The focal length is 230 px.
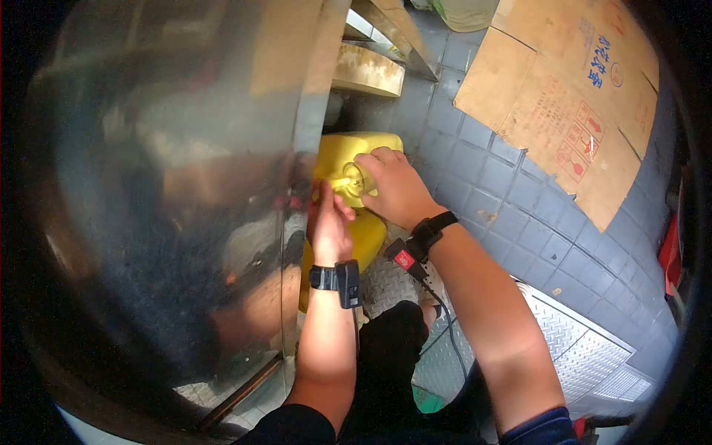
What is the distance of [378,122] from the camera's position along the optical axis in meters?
0.646

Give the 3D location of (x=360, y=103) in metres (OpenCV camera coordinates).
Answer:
(0.032, -0.359, 0.648)

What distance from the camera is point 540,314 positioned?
0.534 meters

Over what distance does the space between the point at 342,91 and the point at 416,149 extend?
0.308m

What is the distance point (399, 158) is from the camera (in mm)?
354

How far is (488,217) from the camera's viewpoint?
1.893 ft

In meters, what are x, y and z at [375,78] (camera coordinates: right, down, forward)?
(0.050, -0.269, 0.379)

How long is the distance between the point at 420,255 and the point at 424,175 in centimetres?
39.6

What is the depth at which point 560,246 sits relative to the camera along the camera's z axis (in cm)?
46.1

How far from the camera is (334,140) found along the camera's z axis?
0.458m

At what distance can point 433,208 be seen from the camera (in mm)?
320

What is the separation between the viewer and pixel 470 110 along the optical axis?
19.73 inches

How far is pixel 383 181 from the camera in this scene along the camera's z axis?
32.8 cm

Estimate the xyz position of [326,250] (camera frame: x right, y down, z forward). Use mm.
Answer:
(-35, 48, 343)
